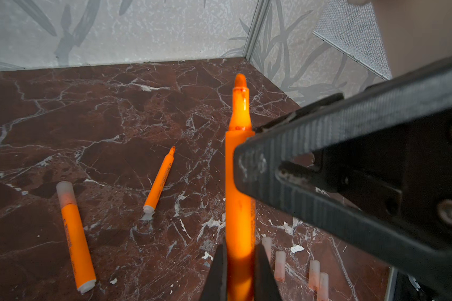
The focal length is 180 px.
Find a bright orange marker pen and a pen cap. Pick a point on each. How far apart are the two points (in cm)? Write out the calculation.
Bright orange marker pen: pixel (75, 236), depth ~ 20.8 cm
Pen cap: pixel (65, 186), depth ~ 23.5 cm
Offset across the image ~ 6.4 cm
Depth offset = 23.5 - 20.8 = 2.7 cm
Straight-line distance = sqrt(offset across the image**2 + depth offset**2) = sqrt(6.4**2 + 2.7**2) = 6.9 cm
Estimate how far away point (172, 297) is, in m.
0.214
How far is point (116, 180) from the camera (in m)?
0.273
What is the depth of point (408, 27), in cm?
8.7
